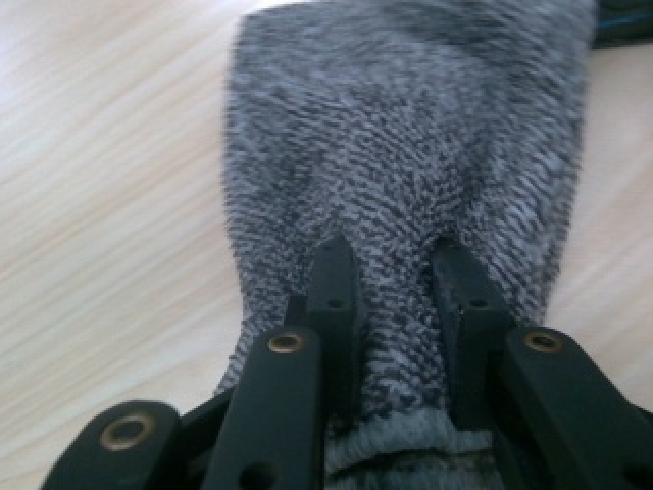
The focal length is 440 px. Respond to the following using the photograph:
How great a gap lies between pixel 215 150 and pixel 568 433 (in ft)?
0.46

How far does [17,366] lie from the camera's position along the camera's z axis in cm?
14.2

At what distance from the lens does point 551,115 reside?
0.314 ft

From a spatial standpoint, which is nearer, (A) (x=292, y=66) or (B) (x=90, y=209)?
(A) (x=292, y=66)

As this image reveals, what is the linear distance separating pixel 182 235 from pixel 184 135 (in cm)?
4.0

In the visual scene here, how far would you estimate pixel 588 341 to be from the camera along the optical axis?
11.1cm

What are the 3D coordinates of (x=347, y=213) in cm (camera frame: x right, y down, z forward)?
(0.5, -0.7, 9.3)

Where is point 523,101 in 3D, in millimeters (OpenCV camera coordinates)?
(44, -32, 96)

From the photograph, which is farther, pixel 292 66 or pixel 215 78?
pixel 215 78

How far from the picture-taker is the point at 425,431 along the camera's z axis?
0.238 feet

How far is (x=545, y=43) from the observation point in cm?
9.9

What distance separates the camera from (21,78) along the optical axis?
19.2cm

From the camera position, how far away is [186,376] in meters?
0.13

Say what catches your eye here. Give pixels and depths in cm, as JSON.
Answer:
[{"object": "grey sock", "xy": [403, 154], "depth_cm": 9.4}]

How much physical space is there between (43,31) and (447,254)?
211 millimetres

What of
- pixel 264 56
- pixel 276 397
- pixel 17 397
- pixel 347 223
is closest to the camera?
pixel 276 397

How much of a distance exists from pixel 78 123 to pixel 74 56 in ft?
0.12

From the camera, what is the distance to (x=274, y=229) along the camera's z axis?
9.9 cm
